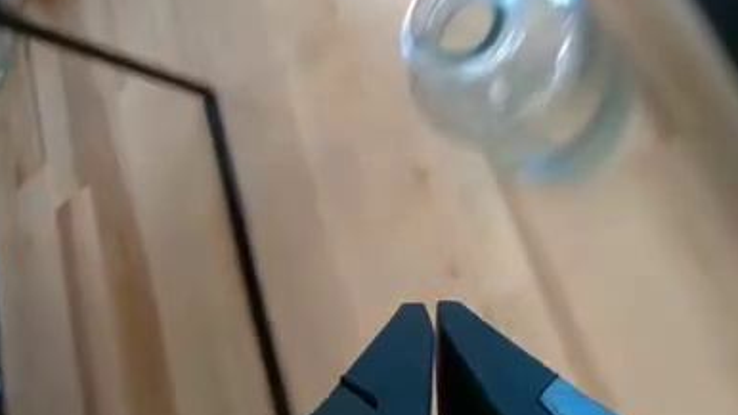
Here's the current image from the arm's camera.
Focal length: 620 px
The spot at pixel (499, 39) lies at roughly 17 cm from the camera.
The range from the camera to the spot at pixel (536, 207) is 26 cm.
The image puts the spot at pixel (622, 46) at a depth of 25 cm.
